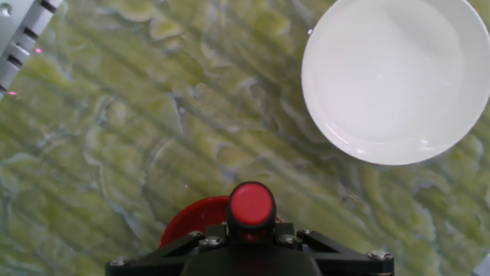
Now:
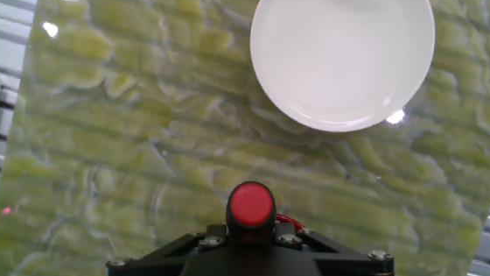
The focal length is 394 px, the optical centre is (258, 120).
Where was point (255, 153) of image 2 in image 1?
[266, 144]
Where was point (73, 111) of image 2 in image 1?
[110, 37]
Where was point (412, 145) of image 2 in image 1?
[416, 194]
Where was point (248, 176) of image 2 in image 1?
[251, 162]
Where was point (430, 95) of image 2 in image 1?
[452, 155]
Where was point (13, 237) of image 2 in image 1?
[10, 133]
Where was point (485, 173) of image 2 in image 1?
[472, 246]
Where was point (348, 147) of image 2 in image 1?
[356, 172]
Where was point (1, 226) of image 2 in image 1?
[3, 117]
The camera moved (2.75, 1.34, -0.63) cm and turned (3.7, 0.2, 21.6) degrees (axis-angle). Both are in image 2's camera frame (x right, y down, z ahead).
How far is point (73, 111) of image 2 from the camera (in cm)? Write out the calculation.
Match in image 1: (110, 37)
Lens distortion: small
Corrected for the turn = (110, 37) rotated by (-3.7, -0.2, -21.6) degrees = (94, 122)
Disparity in x = 94 - 73 = 21 px
Pixels from centre = 94 - 258 = -164 px
Depth = (focal length * move right - pixels from centre * move ahead) / disparity = (394 * 2.75 - (-164) * (-0.63)) / 21 = (1083.5 - 103.32) / 21 = 980.18 / 21 = 46.7 cm
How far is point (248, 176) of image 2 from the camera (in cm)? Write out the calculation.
Match in image 1: (251, 162)
Lens distortion: small
Corrected for the turn = (251, 162) rotated by (-3.7, -0.2, -21.6) degrees = (270, 187)
Disparity in x = 270 - 248 = 22 px
Pixels from centre = 270 - 258 = 12 px
Depth = (focal length * move right - pixels from centre * move ahead) / disparity = (394 * 2.75 - 12 * (-0.63)) / 22 = (1083.5 - (-7.56)) / 22 = 1091.06 / 22 = 49.6 cm
